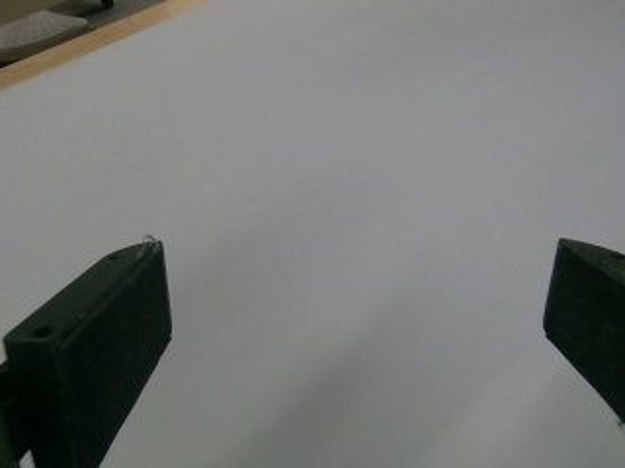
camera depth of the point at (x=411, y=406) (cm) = 15
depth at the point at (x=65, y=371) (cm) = 6
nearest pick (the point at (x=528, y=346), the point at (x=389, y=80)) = point at (x=528, y=346)
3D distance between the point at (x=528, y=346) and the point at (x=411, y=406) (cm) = 5
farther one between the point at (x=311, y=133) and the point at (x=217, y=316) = point at (x=311, y=133)
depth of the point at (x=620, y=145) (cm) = 21
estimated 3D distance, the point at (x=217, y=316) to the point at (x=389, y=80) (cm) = 18
